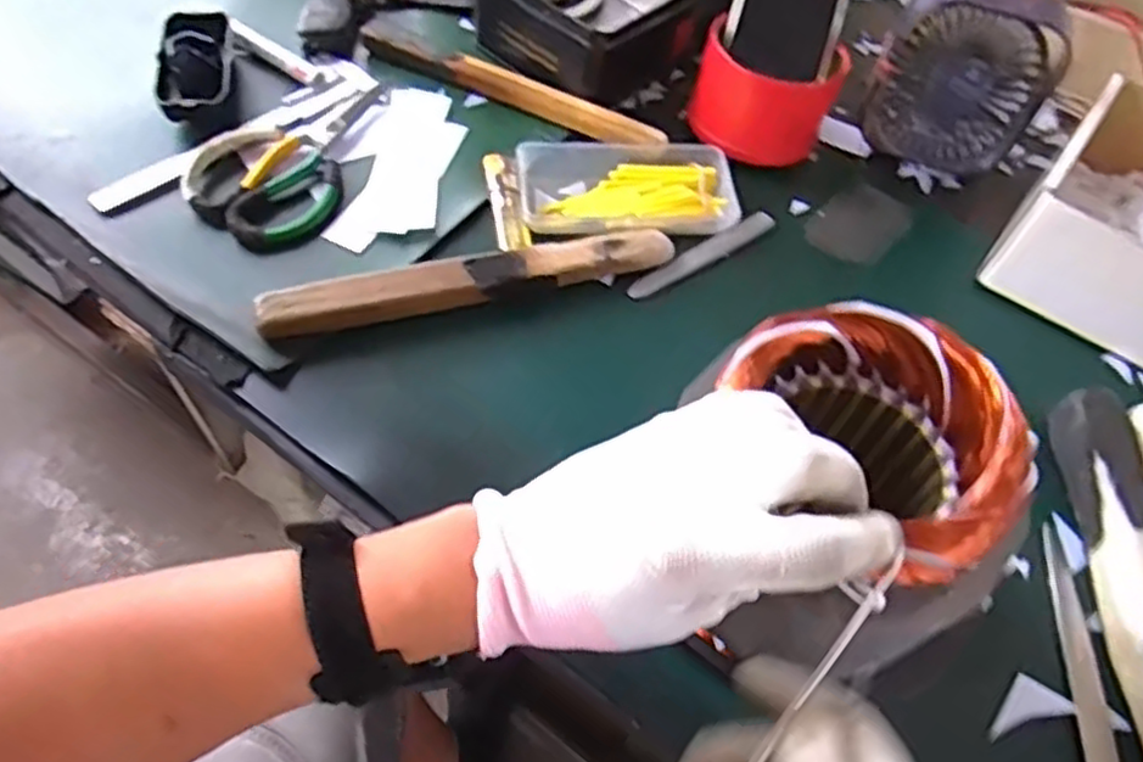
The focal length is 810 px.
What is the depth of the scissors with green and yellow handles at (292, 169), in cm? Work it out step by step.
Endpoints: (188, 204), (381, 88)
Actual size: about 16.4 cm
Size in pixels = sqrt((381 - 188)^2 + (204 - 88)^2) = 225 px
Distance = focal length * actual size / size in pixels = 810 * 16.4 / 225 = 59.0 cm
